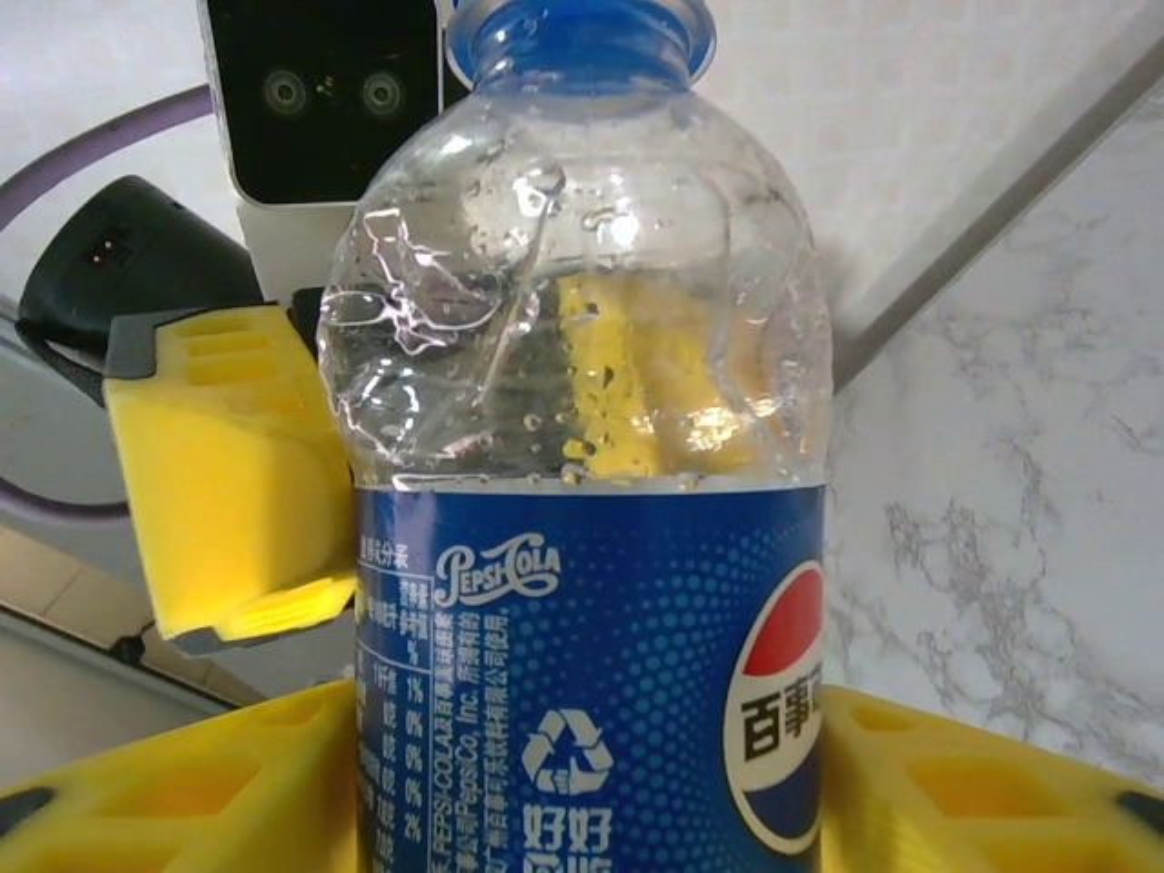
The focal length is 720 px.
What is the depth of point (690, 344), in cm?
6.3
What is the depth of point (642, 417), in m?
0.06
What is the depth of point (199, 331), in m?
0.11
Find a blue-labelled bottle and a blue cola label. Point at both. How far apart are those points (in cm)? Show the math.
Blue-labelled bottle: pixel (575, 353), depth ≈ 6.3 cm
Blue cola label: pixel (588, 672), depth ≈ 5.8 cm
Gap across the image ≈ 2.6 cm
Depth gap = 6.3 - 5.8 = 0.5 cm
Distance = √(gap across the image² + depth gap²) = √(2.6² + 0.5²) = 2.6 cm
